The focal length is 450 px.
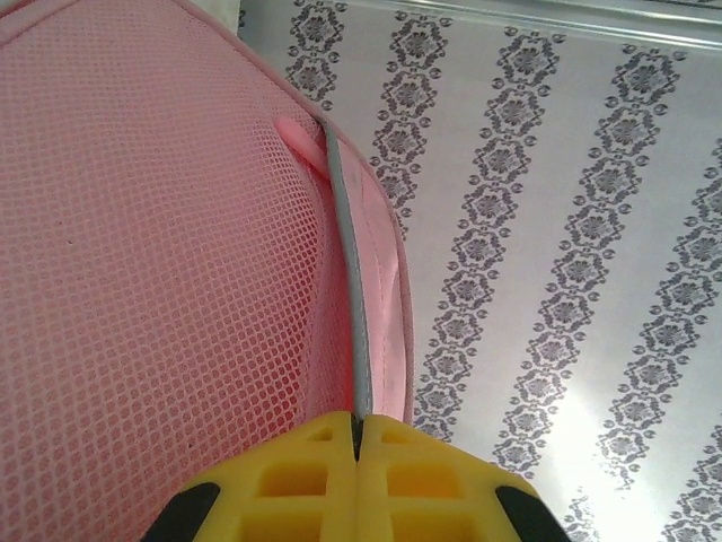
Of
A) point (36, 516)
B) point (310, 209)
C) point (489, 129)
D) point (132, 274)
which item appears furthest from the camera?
point (489, 129)

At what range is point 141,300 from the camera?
4.29 inches

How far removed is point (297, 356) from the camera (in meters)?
0.12

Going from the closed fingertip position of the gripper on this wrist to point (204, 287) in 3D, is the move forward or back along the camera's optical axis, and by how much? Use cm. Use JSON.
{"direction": "forward", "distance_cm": 2.7}

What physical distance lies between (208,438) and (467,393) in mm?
615

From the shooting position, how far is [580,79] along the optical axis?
52.8cm

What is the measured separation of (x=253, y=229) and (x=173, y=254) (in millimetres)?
27

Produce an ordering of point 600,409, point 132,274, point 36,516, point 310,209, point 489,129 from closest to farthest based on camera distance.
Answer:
point 36,516
point 132,274
point 310,209
point 489,129
point 600,409

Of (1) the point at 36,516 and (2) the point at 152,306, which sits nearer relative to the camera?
(1) the point at 36,516

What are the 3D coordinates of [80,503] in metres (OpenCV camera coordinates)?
(-0.052, 0.044, 0.084)

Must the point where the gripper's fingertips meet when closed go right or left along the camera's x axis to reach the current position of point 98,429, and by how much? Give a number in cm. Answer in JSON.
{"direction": "left", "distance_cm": 5.4}

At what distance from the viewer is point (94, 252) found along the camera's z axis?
0.348ft

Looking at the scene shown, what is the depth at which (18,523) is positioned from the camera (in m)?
0.09

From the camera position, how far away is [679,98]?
1.683ft

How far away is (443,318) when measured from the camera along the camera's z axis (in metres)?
0.64

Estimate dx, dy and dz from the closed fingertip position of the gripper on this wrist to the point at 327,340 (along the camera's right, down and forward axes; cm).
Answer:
(-0.8, -1.6, 3.3)

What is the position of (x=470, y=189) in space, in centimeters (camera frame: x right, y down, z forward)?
(15.5, -11.3, 58.7)

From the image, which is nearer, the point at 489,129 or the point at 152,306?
the point at 152,306

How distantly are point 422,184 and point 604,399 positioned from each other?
39.9 cm

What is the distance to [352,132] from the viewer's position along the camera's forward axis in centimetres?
59.8

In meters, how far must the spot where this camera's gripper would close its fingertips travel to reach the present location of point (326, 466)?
0.03

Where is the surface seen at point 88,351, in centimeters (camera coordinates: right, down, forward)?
(-5.8, 1.7, 9.6)

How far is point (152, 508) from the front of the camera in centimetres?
9.1

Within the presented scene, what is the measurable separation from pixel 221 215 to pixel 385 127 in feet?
1.62

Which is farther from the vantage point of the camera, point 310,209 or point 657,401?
point 657,401

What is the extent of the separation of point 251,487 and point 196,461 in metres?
0.04

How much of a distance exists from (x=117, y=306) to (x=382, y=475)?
0.07m
